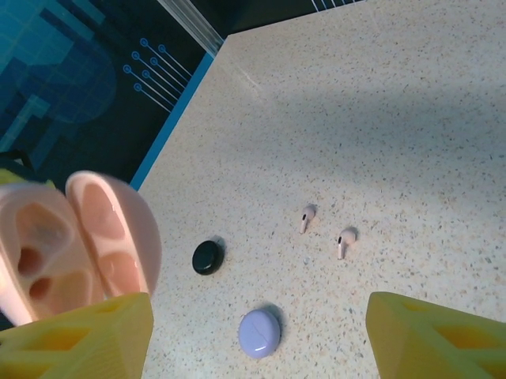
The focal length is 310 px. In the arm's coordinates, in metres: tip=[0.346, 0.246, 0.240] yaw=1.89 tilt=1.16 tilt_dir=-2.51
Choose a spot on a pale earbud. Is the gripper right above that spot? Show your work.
Pale earbud: at (349, 236)
Going straight down, the gripper lands at: (422, 366)
Error right in the image: about -0.035 m
Error up in the image: about 0.121 m
Image right, in the arm's axes = (cos(yaw), sin(yaw)) = (cos(1.89), sin(1.89)) = (-0.314, 0.949)
Image up, in the arm's axes = (-sin(yaw), cos(yaw)) = (-0.949, -0.314)
Move = error right * image right + error up * image up = -0.035 * (-0.314, 0.949) + 0.121 * (-0.949, -0.314) = (-0.104, -0.071) m
Target = tip + move = (0.346, 0.246) + (-0.104, -0.071) = (0.242, 0.175) m
Length of the move = sqrt((-0.104)^2 + (-0.071)^2) = 0.126 m
Lined up (within 0.02 m)? 0.126 >= 0.02, so no
